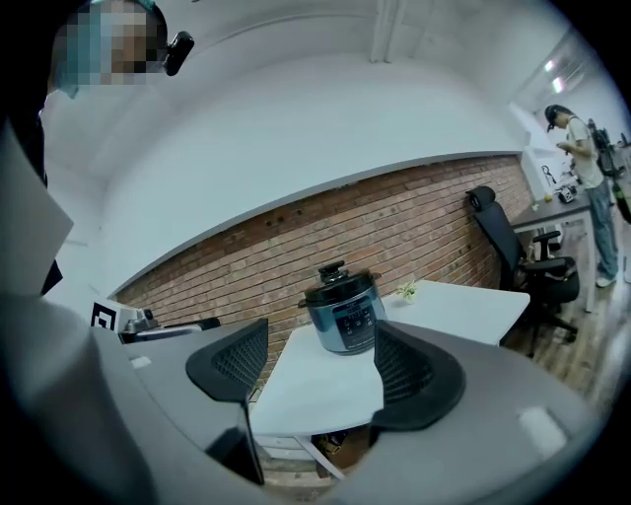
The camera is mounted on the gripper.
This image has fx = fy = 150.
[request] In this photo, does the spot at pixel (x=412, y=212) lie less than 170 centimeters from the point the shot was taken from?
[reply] Yep
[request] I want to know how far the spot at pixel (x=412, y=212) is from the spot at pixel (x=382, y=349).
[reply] 96.4 centimeters
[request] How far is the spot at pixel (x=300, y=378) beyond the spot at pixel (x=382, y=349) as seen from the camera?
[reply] 27.9 centimeters
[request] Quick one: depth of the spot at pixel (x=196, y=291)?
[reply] 83.5 centimeters
